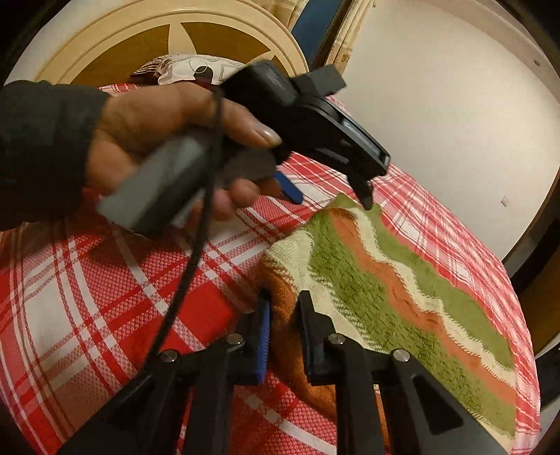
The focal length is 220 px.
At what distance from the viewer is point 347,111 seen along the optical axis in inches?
47.01

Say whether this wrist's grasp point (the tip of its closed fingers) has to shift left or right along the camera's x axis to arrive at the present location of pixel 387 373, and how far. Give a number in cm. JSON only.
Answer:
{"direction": "right", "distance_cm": 3.6}

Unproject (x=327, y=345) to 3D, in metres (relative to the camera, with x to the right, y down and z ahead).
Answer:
(0.017, 0.040, 0.073)

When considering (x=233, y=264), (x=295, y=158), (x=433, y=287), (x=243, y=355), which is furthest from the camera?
(x=295, y=158)

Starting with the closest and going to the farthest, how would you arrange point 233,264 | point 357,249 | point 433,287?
point 233,264
point 357,249
point 433,287

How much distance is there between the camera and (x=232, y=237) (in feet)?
0.559

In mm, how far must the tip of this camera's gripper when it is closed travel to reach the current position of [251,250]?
55

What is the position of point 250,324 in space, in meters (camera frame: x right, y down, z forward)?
(-0.014, 0.036, 0.087)

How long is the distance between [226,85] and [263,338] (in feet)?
0.455

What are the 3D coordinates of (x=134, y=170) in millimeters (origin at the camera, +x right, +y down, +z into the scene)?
(-76, -36, 87)

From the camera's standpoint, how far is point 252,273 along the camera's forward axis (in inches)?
5.98

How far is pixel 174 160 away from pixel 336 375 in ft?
0.404

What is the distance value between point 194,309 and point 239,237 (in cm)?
7.6

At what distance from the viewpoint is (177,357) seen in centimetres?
6.2

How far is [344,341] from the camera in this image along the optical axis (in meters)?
0.073

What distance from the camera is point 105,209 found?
0.260 feet

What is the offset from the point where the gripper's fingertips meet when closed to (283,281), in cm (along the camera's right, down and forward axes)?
(-0.1, -1.4, -1.4)

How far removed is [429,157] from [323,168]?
1759mm

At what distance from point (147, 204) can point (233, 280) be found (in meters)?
0.075

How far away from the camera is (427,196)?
0.827 metres

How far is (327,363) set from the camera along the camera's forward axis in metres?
0.066

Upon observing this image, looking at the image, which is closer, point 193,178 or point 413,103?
point 193,178

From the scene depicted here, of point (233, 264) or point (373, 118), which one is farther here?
point (373, 118)

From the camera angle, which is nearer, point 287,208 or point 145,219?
point 145,219

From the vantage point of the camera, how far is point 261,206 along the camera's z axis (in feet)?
0.721

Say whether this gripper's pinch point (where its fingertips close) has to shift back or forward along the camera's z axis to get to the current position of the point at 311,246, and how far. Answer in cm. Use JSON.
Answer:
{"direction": "forward", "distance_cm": 3.8}

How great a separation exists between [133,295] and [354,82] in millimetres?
2027
